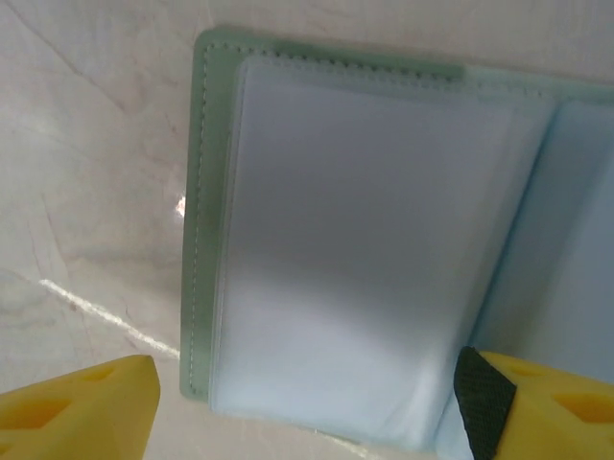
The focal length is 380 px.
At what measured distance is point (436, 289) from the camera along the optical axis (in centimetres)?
9.0

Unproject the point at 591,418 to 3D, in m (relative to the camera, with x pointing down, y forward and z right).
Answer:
(0.035, 0.069, 0.054)

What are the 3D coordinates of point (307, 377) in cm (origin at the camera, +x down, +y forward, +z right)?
(4.0, 10.4, 0.1)

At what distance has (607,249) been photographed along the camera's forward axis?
0.077 metres

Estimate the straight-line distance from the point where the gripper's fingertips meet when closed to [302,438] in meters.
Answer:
0.046

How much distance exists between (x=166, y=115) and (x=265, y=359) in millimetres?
70

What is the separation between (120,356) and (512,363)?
0.378 ft

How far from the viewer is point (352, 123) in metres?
0.082

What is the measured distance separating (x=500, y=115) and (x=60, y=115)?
4.18 inches

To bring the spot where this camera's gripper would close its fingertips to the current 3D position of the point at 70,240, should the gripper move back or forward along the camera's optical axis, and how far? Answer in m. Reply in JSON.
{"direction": "forward", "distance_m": 0.018}

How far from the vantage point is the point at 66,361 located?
0.129 m

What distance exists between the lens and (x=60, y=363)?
130 mm

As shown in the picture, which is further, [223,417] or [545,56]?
[223,417]

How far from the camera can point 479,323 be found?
0.094 metres

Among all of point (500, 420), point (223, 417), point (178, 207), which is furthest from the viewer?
point (223, 417)

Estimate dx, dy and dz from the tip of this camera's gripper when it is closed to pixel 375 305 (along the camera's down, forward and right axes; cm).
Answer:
(-1.7, 0.1, 1.7)

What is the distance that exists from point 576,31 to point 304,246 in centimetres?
7.1

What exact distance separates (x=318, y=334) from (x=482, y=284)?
0.042 meters

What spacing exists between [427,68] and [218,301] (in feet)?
0.254

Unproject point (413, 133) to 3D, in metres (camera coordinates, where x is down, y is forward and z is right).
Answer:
(-0.021, 0.080, 0.024)

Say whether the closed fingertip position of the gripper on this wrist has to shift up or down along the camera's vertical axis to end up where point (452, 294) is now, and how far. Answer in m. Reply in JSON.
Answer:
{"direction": "up", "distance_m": 0.020}

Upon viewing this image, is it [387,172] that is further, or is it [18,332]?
[18,332]

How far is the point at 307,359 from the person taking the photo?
0.335 feet

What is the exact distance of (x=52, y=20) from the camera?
9.0 cm

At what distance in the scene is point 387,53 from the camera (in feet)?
0.264

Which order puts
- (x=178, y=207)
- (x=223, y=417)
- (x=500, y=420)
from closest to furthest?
(x=500, y=420), (x=178, y=207), (x=223, y=417)
